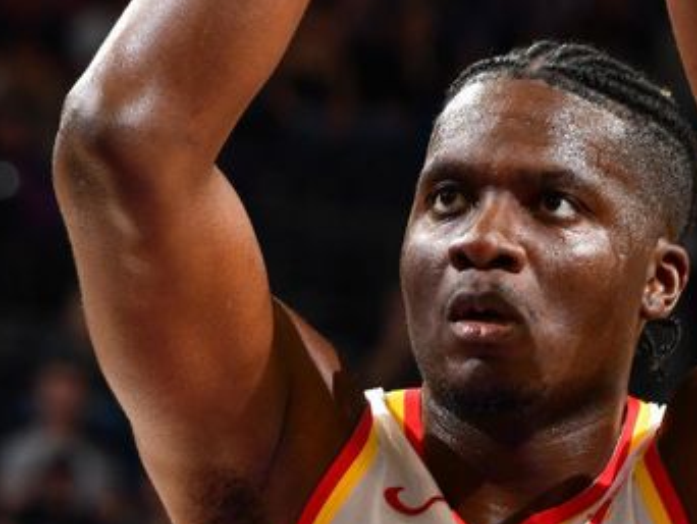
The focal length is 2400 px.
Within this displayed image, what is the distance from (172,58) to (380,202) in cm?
993

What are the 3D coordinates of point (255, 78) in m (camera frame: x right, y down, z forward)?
(-0.10, -0.21, 2.72)

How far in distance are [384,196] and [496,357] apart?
32.2 feet

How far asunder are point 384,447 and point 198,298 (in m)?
0.41

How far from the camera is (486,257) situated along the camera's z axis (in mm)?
2758

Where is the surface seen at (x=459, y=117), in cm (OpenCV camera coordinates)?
(13, -18, 291)

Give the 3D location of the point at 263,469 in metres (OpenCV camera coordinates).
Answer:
(-0.10, 0.24, 2.84)

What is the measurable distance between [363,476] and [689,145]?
2.01ft

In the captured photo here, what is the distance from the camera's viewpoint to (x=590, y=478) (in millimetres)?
2970

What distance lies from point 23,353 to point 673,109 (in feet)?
28.0

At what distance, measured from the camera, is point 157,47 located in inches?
105

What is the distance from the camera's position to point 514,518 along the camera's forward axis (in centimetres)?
292

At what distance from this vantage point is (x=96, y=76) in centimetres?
267

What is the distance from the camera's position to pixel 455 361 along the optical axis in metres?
2.79

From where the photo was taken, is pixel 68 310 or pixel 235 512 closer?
pixel 235 512

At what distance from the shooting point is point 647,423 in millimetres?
3076

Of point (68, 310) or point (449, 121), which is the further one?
point (68, 310)

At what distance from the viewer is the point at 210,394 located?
2729mm

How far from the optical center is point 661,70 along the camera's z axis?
52.2 feet

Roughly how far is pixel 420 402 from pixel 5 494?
7.41 metres
